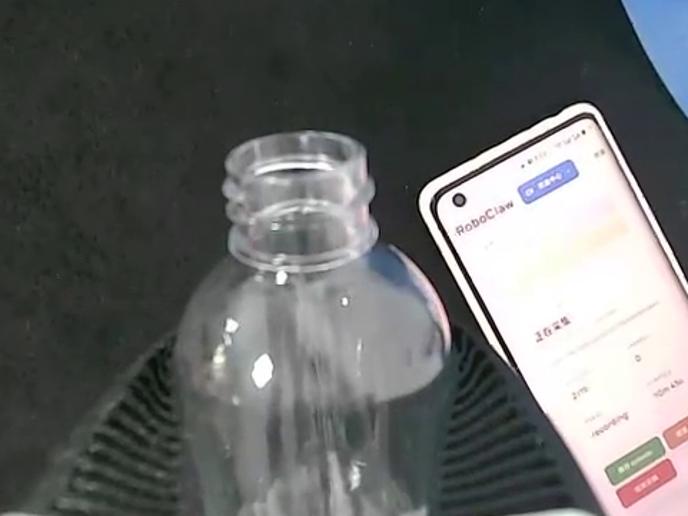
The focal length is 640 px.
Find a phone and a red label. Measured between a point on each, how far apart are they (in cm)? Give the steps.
Phone: pixel (547, 232), depth ~ 24.4 cm
Red label: pixel (661, 473), depth ~ 24.5 cm
Difference across the image ~ 10.1 cm
Depth difference = 24.5 - 24.4 = 0.1 cm
Distance = sqrt(difference across the image**2 + depth difference**2) = sqrt(10.1**2 + 0.1**2) = 10.1 cm
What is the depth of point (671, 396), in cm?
24.7
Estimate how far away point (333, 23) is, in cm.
23.8
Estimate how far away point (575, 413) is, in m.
0.24
